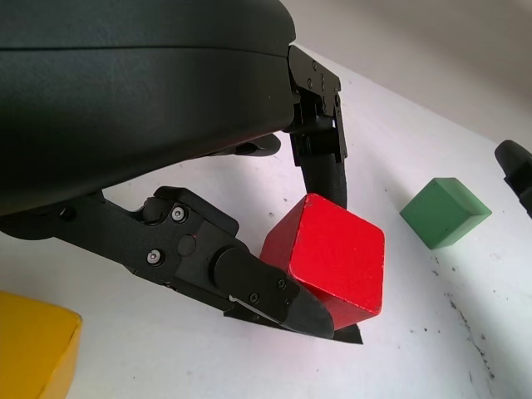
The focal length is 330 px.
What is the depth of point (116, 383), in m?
0.115
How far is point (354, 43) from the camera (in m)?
0.547
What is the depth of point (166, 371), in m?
0.123
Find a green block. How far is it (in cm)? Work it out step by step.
Position in the image: (442, 213)
Edge pixels: (420, 237), (468, 189)
Size in pixels = sqrt((468 - 420)^2 + (237 - 189)^2) = 68 px
Physical size ≈ 6.2 cm
Depth = focal length * physical size / size in pixels = 330 * 6.2 / 68 = 30.1 cm
